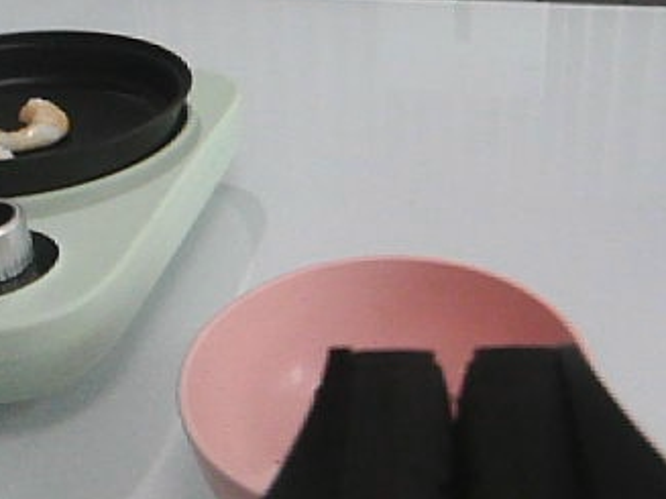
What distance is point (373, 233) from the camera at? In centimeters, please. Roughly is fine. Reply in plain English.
The camera sees point (373, 233) at a depth of 54 centimeters.
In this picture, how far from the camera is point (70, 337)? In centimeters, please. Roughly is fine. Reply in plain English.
The depth of point (70, 337) is 38 centimeters.
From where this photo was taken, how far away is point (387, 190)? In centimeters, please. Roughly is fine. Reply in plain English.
Relative to the camera, point (387, 190) sits at a depth of 58 centimeters.
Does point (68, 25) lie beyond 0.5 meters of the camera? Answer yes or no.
Yes
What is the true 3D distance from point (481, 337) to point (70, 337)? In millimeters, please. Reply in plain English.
The straight-line distance between point (481, 337) and point (70, 337) is 150 millimeters.
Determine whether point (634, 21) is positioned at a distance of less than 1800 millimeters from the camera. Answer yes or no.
Yes
